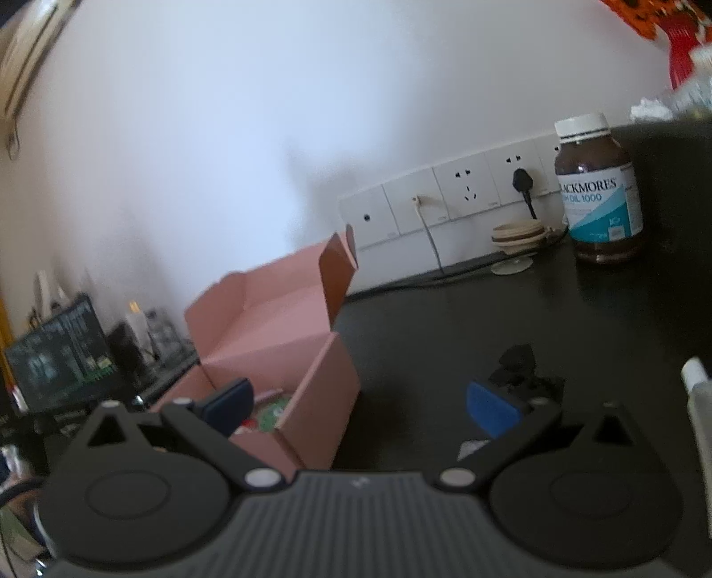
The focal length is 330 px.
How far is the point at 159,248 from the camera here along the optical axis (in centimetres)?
67.8

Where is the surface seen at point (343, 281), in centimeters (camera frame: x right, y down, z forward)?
(-1.4, -2.0, 29.9)

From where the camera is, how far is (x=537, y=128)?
0.394 meters

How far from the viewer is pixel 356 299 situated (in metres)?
0.525

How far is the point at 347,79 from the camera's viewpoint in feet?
1.445

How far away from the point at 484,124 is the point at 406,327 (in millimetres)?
332

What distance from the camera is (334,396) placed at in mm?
227

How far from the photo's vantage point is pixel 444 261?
1.683ft

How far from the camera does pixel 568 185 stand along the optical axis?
0.282m

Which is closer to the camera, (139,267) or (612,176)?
(612,176)

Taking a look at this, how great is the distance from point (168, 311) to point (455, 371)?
2.471ft

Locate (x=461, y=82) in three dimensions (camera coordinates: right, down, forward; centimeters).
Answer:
(15.4, -33.6, 39.9)

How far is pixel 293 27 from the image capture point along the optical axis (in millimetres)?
414

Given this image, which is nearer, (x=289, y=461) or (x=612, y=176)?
(x=289, y=461)

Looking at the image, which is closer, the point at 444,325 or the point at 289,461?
the point at 289,461

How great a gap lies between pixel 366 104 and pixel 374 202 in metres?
0.163

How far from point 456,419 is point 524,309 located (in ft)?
0.487
